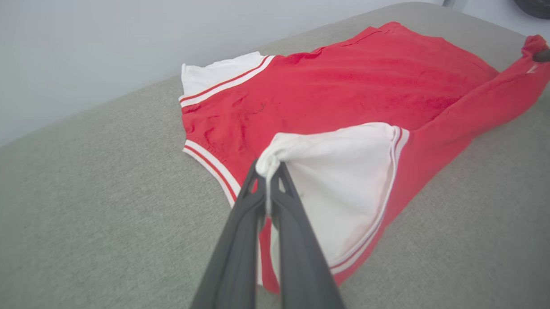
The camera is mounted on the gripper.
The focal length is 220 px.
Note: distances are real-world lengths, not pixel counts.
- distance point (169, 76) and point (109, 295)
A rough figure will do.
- 49cm
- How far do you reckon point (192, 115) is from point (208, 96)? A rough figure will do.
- 4cm
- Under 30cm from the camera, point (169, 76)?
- No
